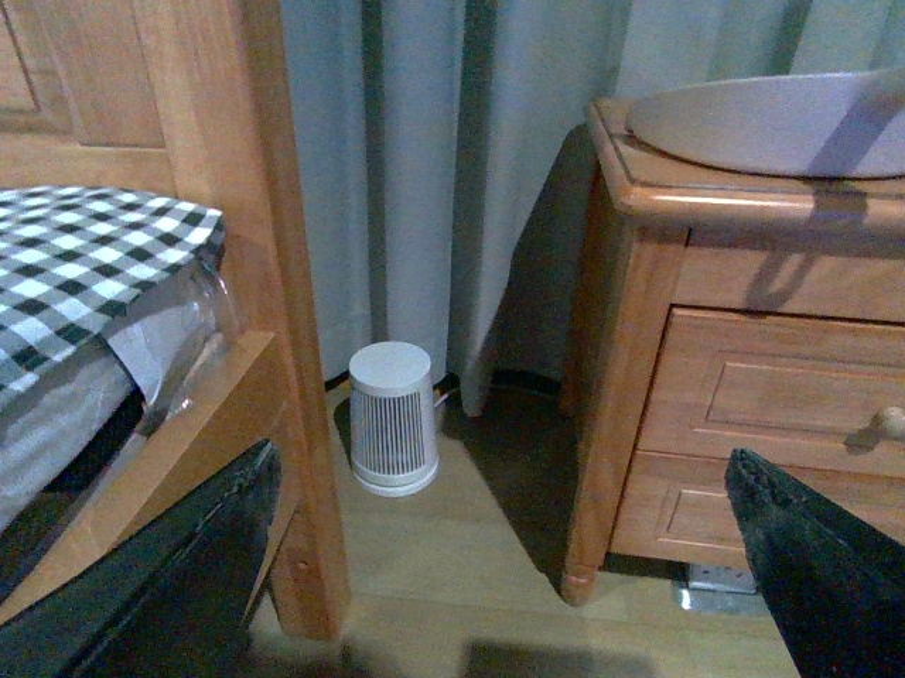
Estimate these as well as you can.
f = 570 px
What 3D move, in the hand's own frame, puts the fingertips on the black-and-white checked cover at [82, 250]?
19.3 centimeters to the left, 2.9 centimeters down and 18.9 centimeters forward
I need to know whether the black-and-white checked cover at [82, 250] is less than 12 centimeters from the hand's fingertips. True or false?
false
